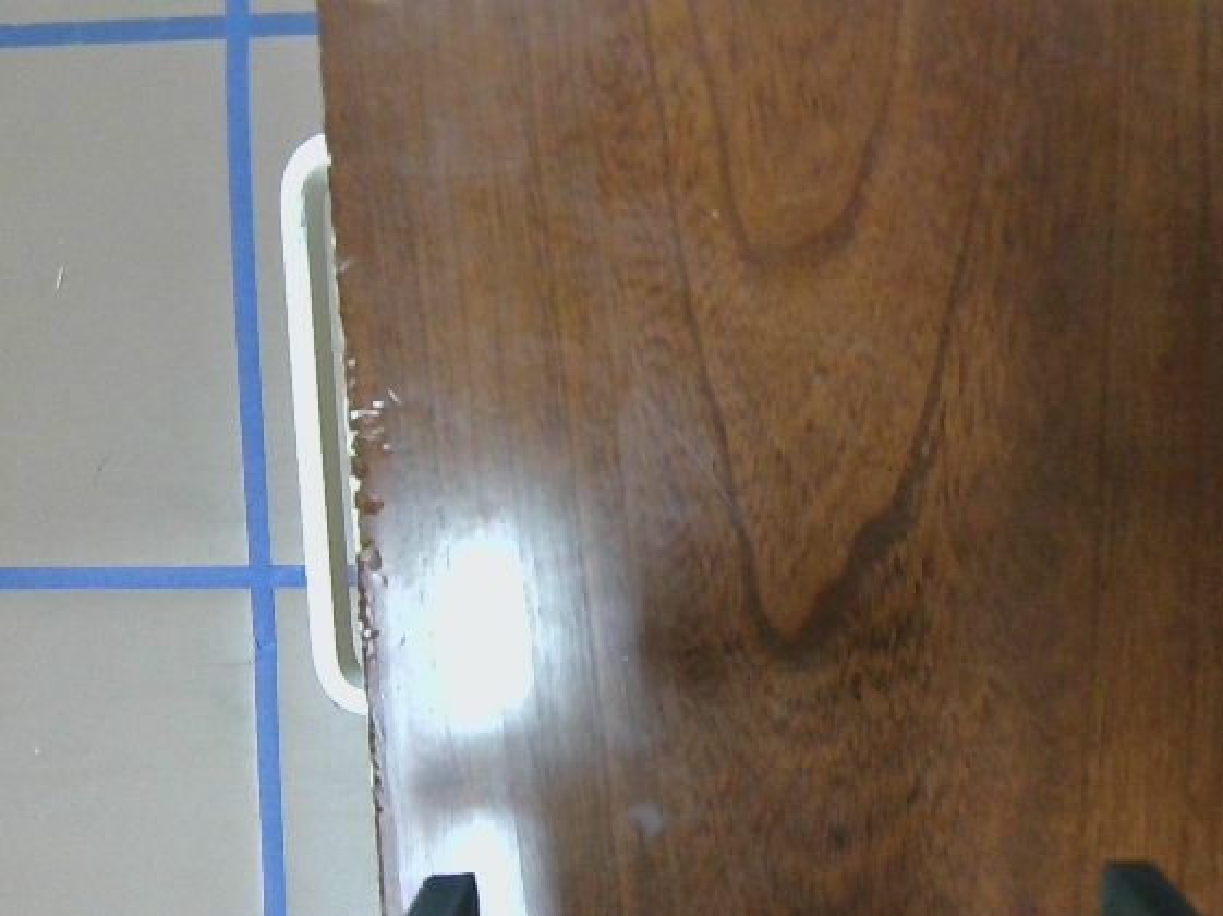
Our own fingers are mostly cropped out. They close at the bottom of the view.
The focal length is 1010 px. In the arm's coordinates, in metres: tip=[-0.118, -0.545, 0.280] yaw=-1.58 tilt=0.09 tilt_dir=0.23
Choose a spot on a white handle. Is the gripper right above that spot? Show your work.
White handle: at (308, 240)
Going straight down, the gripper lands at: (767, 766)
Offset right in the image ~ -0.125 m
Offset up in the image ~ 0.139 m
Image right, in the arm's axes = (cos(yaw), sin(yaw)) = (cos(-1.58), sin(-1.58)) = (-0.009, -1.000)
Image up, in the arm's axes = (-sin(yaw), cos(yaw)) = (1.000, -0.009)
Move = offset right * image right + offset up * image up = -0.125 * (-0.009, -1.000) + 0.139 * (1.000, -0.009) = (0.140, 0.124) m
Goal = tip + move = (-0.118, -0.545) + (0.140, 0.124) = (0.022, -0.421) m
Length of the move = sqrt(0.140**2 + 0.124**2) = 0.187 m
Lined up (within 0.02 m)? 0.187 >= 0.02, so no
